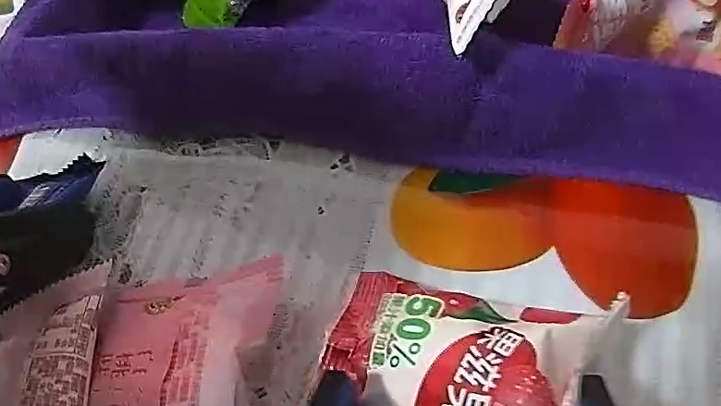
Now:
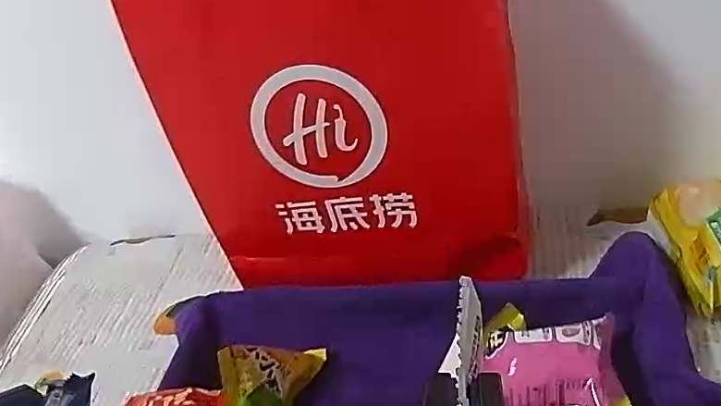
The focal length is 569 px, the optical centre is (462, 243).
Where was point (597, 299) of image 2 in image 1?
out of view
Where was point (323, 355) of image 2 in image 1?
out of view
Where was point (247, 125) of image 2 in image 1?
out of view
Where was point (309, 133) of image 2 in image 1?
out of view
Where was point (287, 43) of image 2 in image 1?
out of view
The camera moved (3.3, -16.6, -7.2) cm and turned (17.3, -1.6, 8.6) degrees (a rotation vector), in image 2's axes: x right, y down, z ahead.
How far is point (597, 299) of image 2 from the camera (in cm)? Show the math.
In image 1: out of view, so can't triangulate
Estimated depth ≈ 36.0 cm
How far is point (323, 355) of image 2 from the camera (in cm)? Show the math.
In image 1: out of view, so can't triangulate
Estimated depth ≈ 37.2 cm
